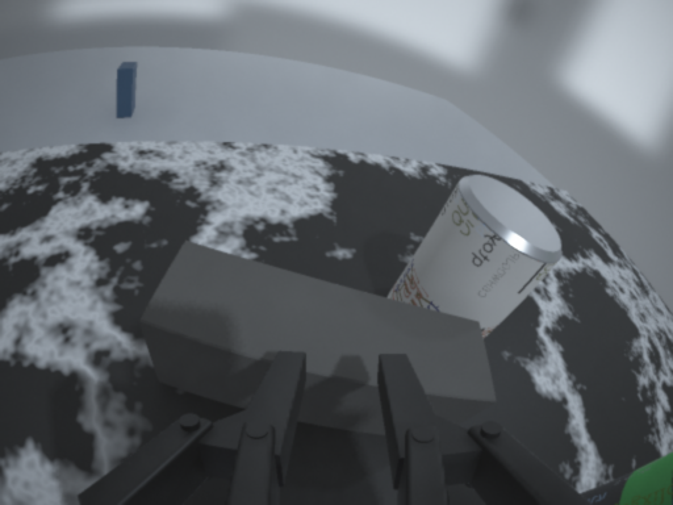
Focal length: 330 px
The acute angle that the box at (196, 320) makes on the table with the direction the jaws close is 3 deg.
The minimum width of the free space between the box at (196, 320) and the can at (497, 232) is 0.5 cm.
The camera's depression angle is 40 deg.
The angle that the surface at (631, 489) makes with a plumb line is 0 deg.
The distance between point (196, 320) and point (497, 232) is 13.7 cm.
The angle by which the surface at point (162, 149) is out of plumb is 90 deg.
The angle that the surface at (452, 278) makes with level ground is 90 deg.
